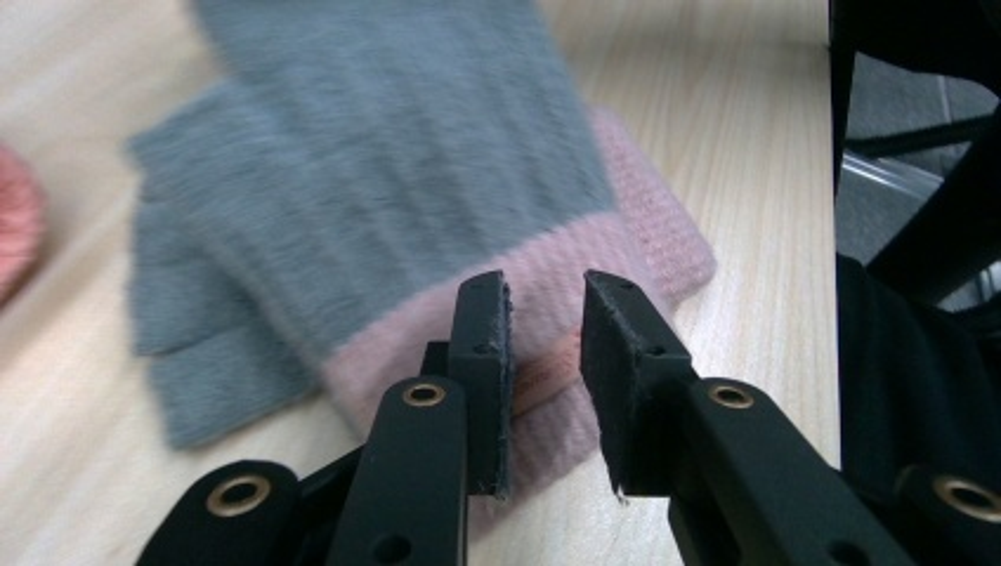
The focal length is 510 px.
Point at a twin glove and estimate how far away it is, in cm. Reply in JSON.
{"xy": [395, 161], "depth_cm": 12.7}
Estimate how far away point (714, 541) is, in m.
0.064
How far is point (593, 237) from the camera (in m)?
0.129
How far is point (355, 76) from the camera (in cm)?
13.0
